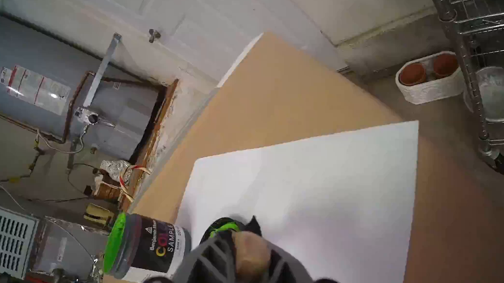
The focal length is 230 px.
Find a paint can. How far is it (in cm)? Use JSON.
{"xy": [145, 247], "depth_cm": 23.1}
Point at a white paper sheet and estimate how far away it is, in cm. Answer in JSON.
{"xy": [330, 198], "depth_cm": 14.9}
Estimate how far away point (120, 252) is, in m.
0.22
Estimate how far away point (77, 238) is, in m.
1.38
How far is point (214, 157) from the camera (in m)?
0.30
